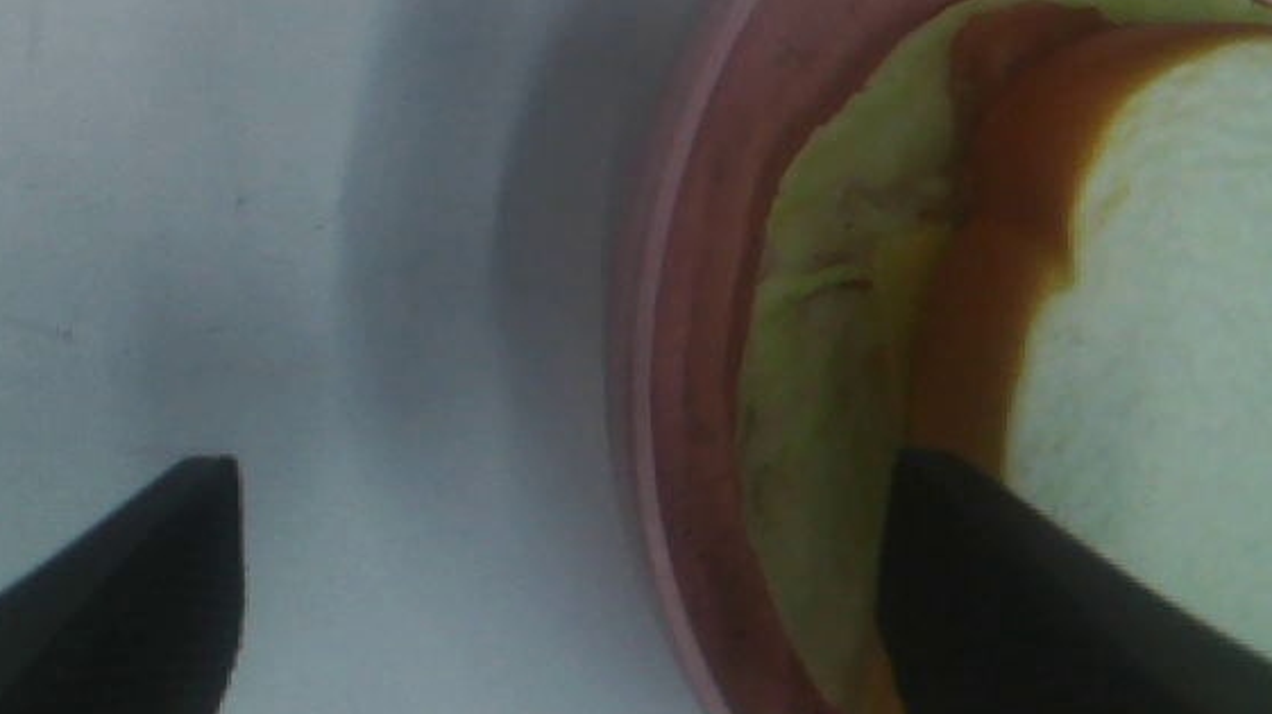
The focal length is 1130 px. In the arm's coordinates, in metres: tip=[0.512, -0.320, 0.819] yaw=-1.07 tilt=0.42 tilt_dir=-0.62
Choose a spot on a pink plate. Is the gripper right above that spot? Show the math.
Pink plate: at (747, 82)
Where the gripper would land: (401, 365)
Gap right in the picture ≈ 0.056 m
Gap up in the picture ≈ 0.044 m
Picture right, in the arm's axes = (cos(yaw), sin(yaw)) = (cos(-1.07), sin(-1.07)) = (0.480, -0.877)
Picture up, in the arm's axes = (-sin(yaw), cos(yaw)) = (0.877, 0.480)
Move = gap right × picture right + gap up × picture up = 0.056 × (0.480, -0.877) + 0.044 × (0.877, 0.480) = (0.065, -0.028) m
New position = tip + move = (0.512, -0.320) + (0.065, -0.028) = (0.577, -0.348) m
Length of the move = √(0.065² + (-0.028)²) = 0.071 m
Lined up (within 0.02 m)? 0.071 ≥ 0.02, so no
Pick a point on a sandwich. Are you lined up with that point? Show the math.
Sandwich: at (1177, 332)
Where the gripper would land: (401, 365)
Gap right in the picture ≈ 0.107 m
Gap up in the picture ≈ 0.008 m
Picture right, in the arm's axes = (cos(yaw), sin(yaw)) = (cos(-1.07), sin(-1.07)) = (0.480, -0.877)
Picture up, in the arm's axes = (-sin(yaw), cos(yaw)) = (0.877, 0.480)
Move = gap right × picture right + gap up × picture up = 0.107 × (0.480, -0.877) + 0.008 × (0.877, 0.480) = (0.058, -0.090) m
New position = tip + move = (0.512, -0.320) + (0.058, -0.090) = (0.570, -0.410) m
Length of the move = √(0.058² + (-0.090)²) = 0.107 m
Lined up (within 0.02 m)? 0.107 ≥ 0.02, so no
